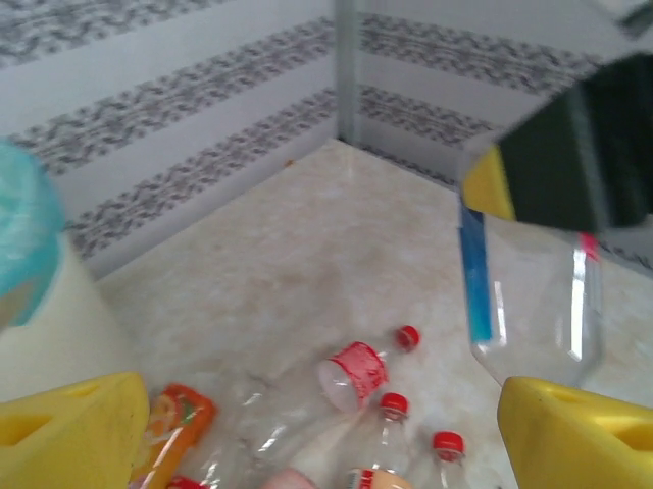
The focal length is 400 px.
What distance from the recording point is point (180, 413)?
39.9 cm

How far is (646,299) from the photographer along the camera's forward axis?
532 mm

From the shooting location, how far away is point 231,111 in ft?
2.212

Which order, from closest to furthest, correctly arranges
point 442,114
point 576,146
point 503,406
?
point 503,406, point 576,146, point 442,114

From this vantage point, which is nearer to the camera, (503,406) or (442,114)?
(503,406)

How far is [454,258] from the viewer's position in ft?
1.989

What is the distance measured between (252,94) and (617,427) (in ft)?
2.314

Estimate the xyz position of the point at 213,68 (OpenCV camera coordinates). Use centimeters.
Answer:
(-16.3, -27.5, 61.3)

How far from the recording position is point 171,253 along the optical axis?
25.47 inches

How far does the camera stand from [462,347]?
499 mm

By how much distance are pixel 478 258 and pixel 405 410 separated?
0.846 feet

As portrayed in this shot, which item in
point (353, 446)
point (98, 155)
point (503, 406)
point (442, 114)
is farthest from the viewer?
point (442, 114)

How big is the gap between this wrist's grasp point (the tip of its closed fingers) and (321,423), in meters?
0.384

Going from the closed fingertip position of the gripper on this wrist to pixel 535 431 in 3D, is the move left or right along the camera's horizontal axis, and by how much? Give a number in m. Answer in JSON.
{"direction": "right", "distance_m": 0.042}

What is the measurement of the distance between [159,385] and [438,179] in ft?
2.055

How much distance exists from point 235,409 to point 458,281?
0.345 meters

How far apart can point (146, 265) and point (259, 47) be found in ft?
1.308

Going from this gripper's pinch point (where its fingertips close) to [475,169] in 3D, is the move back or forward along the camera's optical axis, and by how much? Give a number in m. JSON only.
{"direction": "forward", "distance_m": 0.096}

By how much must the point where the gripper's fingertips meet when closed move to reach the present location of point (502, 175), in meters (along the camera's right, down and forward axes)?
(0.079, -0.066, 0.081)

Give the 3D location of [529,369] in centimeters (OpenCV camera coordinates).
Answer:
(10.2, 5.9, 19.3)

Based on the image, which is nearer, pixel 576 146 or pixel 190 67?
pixel 576 146

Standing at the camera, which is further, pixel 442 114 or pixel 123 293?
pixel 442 114

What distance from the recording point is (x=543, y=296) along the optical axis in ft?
0.618

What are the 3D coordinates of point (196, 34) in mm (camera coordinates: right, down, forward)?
(-176, -305, 568)

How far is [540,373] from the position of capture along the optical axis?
189mm

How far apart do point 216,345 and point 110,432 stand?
0.459 m

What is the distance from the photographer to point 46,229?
0.262 metres
